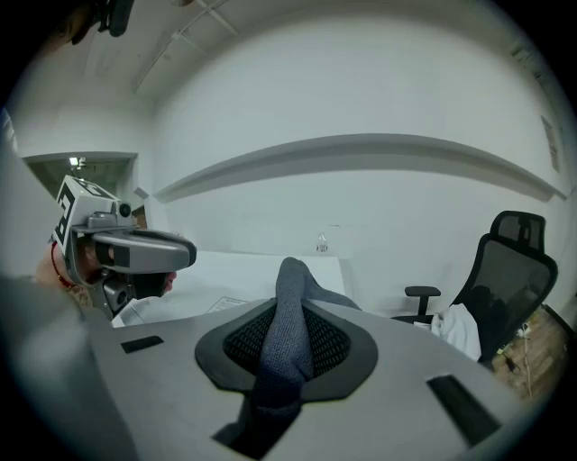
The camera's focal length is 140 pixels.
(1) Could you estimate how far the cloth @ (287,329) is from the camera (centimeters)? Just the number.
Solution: 8.4
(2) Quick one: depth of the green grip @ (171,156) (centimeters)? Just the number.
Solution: Not in frame
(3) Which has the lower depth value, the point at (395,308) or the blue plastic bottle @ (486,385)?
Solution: No blue plastic bottle visible
